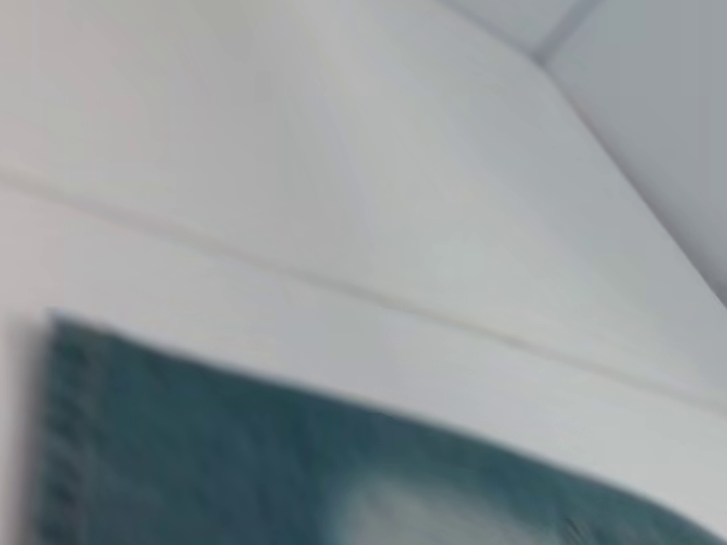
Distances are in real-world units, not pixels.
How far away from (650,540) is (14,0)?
0.419 m

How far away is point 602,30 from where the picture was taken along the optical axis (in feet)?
3.896

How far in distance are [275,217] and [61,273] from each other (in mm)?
162

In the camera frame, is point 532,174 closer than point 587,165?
Yes

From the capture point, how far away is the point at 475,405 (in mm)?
519

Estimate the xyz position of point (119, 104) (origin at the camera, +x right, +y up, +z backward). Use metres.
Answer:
(-0.121, 0.084, -0.505)

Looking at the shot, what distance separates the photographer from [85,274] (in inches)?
15.31

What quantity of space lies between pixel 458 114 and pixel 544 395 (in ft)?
1.208

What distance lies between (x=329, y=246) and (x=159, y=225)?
0.384 ft

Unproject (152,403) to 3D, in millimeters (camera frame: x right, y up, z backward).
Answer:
(-74, -47, -357)

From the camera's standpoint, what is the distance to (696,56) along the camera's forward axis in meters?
1.102

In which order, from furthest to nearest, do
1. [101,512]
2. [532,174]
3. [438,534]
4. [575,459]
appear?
[532,174]
[575,459]
[438,534]
[101,512]

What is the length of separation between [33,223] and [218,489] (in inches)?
5.09

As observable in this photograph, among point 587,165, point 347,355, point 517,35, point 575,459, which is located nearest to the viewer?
point 347,355

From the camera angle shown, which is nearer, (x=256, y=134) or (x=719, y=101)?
(x=256, y=134)

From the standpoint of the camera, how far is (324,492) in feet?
1.254

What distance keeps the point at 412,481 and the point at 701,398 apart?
1.343ft

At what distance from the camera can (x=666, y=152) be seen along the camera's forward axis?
1106 mm

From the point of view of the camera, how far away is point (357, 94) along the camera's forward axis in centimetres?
74.8

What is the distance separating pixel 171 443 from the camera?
0.348 metres

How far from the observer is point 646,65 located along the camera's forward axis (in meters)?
1.141

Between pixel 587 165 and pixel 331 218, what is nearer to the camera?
pixel 331 218

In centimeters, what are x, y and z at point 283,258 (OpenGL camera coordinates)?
(-4.0, 0.7, -49.9)
